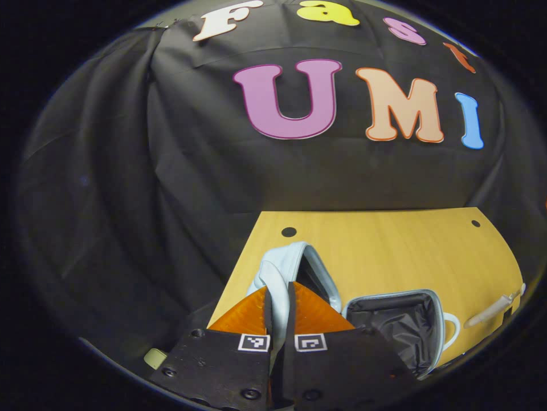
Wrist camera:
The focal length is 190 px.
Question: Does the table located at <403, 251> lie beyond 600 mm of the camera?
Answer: No

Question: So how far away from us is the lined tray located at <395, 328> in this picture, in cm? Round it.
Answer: 22 cm or so.

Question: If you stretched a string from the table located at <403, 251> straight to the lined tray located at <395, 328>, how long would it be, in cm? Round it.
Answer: It's about 27 cm.

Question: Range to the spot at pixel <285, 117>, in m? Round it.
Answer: Its depth is about 0.49 m.

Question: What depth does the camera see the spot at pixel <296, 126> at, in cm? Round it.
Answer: I'd say 50 cm.

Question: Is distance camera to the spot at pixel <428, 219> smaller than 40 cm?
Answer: No

